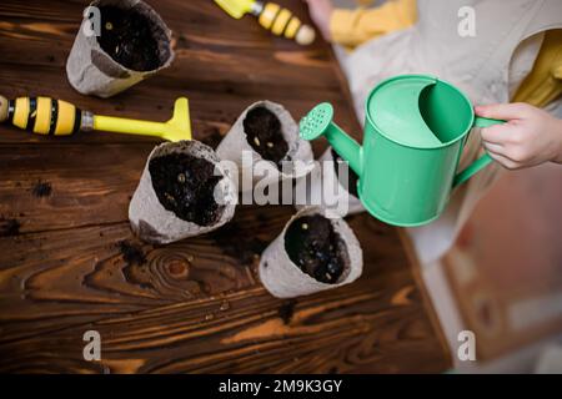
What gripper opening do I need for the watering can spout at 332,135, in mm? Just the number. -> 31
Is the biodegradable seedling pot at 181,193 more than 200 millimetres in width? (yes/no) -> no
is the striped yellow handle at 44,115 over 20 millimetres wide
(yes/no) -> yes
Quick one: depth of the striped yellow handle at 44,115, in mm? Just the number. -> 785
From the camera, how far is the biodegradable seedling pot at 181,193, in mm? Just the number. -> 788
